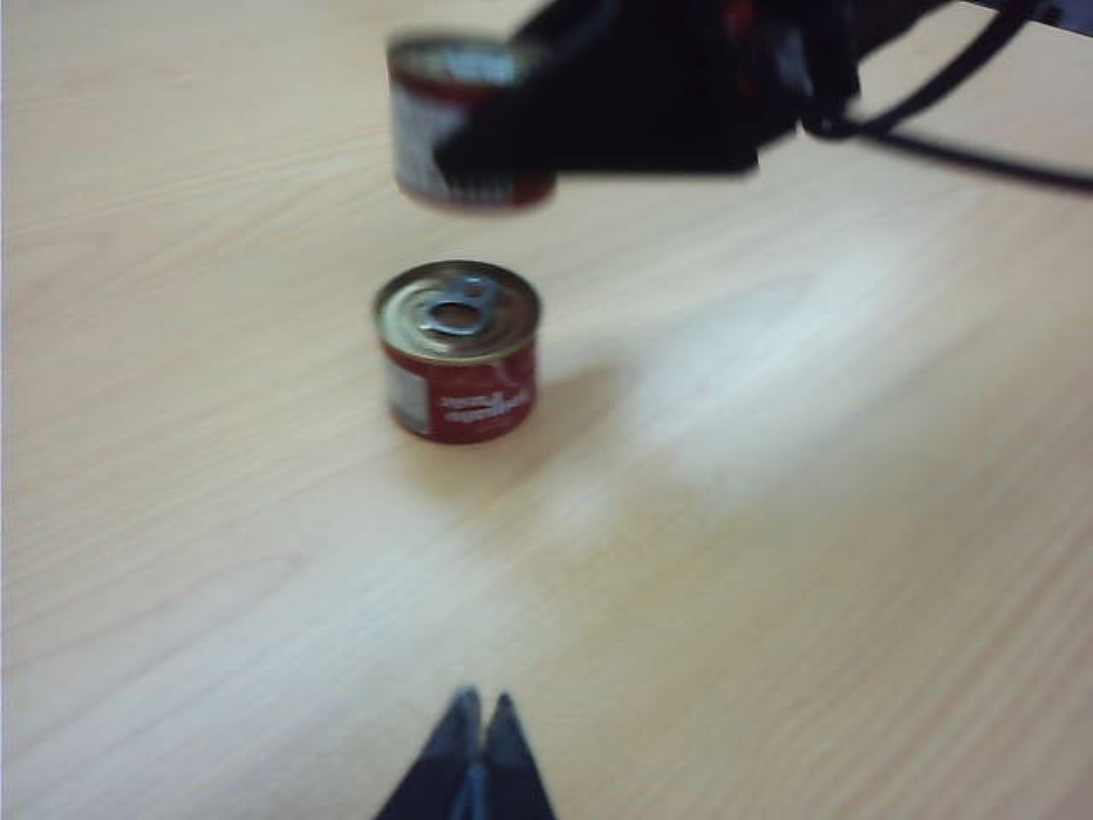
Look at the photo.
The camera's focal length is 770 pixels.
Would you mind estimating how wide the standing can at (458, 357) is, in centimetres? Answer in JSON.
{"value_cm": 4.8}
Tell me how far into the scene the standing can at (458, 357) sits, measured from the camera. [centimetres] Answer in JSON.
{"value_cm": 23.5}
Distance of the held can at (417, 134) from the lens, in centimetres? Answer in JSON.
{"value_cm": 22.6}
